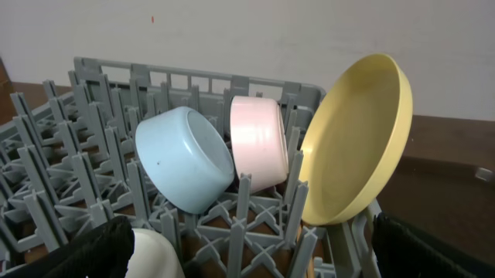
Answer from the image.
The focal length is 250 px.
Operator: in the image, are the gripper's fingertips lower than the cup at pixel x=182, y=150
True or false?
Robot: True
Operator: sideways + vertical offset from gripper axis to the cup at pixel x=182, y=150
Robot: 0.059 m left; 0.036 m down
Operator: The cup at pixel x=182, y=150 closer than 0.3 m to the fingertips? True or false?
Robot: True
